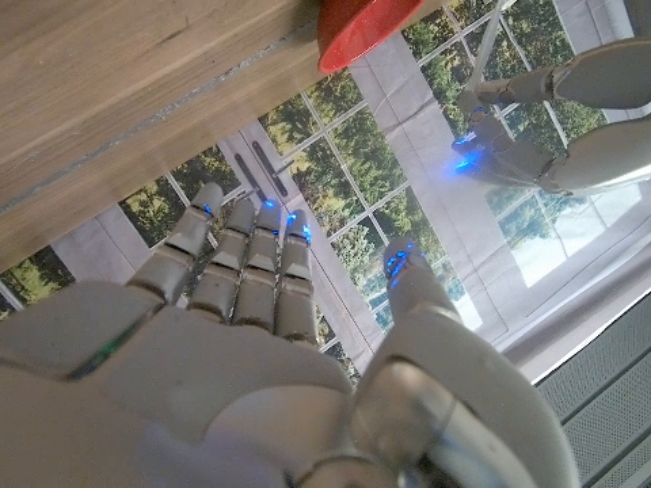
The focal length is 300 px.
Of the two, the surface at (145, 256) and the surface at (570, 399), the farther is the surface at (570, 399).
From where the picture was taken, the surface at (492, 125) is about 28 centimeters away.
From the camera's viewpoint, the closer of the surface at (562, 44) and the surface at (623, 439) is the surface at (562, 44).
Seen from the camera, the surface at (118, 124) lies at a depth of 33 centimeters.
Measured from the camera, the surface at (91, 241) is 58 centimeters away.
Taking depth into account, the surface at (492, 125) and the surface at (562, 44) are 77 centimeters apart.
